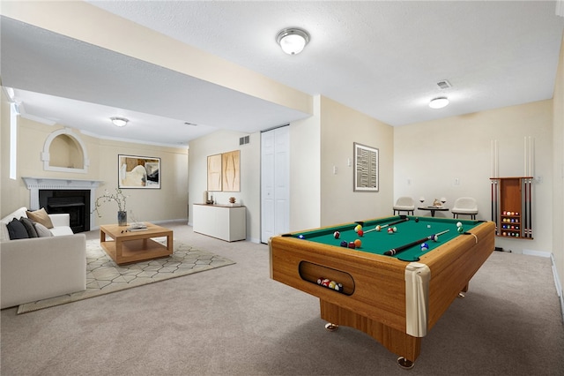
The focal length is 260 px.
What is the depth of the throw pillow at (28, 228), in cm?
273.2
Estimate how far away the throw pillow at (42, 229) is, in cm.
290.1
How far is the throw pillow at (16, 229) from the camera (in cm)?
259.0
